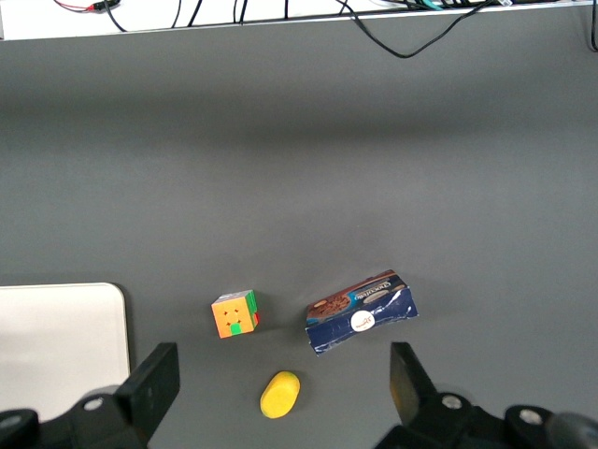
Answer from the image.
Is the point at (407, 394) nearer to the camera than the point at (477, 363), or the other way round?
the point at (407, 394)
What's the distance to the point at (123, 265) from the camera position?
63.5 cm
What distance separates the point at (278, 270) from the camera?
62.8 cm
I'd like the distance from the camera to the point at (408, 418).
11.1 cm
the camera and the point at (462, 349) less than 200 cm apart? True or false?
true
